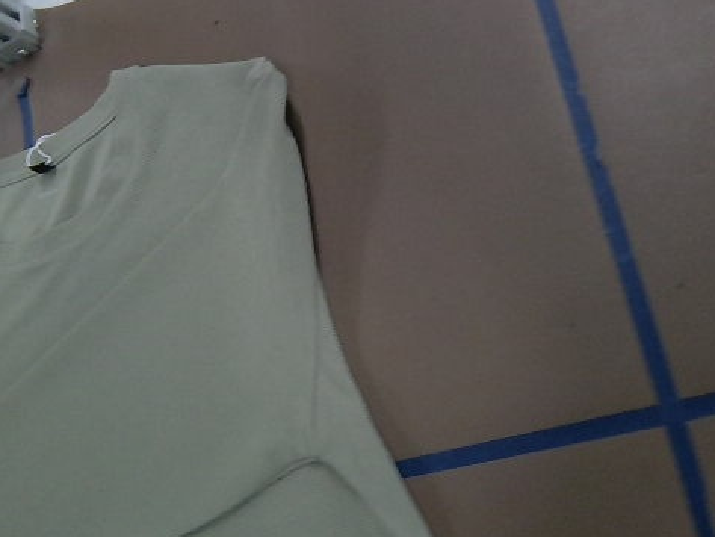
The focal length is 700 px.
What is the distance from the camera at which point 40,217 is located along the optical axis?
1.753ft

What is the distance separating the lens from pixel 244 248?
17.63 inches

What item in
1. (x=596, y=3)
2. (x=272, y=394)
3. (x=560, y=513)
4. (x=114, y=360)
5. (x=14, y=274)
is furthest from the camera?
(x=14, y=274)

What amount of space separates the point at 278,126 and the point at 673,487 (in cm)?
30.4

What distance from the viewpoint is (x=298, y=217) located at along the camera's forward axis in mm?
434

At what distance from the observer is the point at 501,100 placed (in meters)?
0.396

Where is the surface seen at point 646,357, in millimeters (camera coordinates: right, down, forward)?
(142, 44, 346)

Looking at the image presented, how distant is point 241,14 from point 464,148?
19.8 cm

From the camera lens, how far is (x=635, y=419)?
1.129 ft

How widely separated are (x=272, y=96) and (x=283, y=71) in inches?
0.72

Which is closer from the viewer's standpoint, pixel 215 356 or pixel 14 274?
pixel 215 356

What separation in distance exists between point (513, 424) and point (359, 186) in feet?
0.537

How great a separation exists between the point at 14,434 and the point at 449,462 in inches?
12.72

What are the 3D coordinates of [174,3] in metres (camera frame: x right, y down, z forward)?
(-0.136, -0.196, 0.510)

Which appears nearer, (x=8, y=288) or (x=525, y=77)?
(x=525, y=77)

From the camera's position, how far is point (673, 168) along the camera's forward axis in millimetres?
353

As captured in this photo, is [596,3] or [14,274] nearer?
[596,3]

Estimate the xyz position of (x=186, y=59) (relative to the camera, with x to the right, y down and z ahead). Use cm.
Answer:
(-12.3, -15.0, 49.7)

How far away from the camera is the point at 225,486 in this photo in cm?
42.2

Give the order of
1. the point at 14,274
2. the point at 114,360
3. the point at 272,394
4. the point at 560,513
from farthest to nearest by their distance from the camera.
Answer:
the point at 14,274 → the point at 114,360 → the point at 272,394 → the point at 560,513

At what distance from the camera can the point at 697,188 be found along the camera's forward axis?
347 mm

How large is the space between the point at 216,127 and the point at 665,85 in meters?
0.282

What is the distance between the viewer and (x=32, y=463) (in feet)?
1.625
